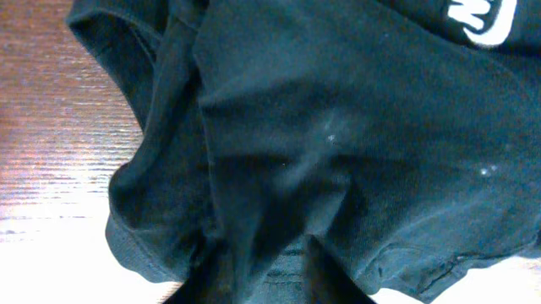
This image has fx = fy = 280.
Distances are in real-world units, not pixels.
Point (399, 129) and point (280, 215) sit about 0.057 m from each other.
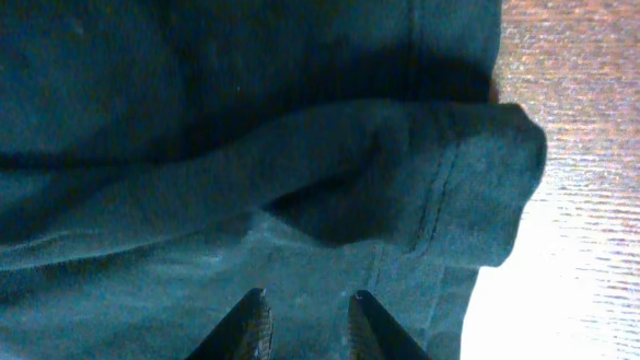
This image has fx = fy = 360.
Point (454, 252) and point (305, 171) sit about 0.046 m from each other.
